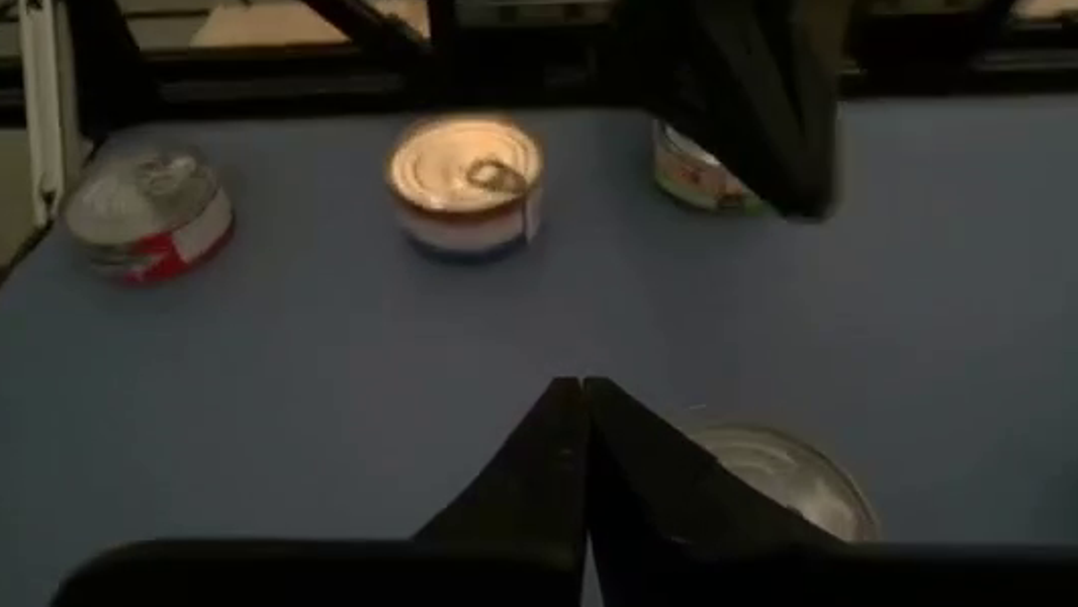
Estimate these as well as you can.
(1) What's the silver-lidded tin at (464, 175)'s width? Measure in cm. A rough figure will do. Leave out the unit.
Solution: 8
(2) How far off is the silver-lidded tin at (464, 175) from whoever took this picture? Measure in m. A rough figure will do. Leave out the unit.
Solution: 0.35
